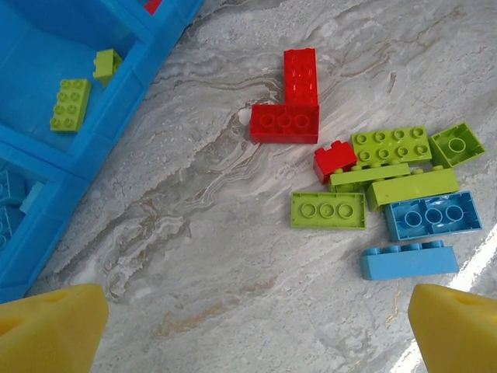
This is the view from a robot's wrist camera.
To slide the blue brick at (x=449, y=214) away from the studs-up brick at (x=70, y=110), which way do I push it, left or right, from the camera's view?

right

If the picture were mirrored horizontally, on which side of the blue brick at (x=449, y=214) would the studs-up brick at (x=70, y=110) show up, left or right?

right

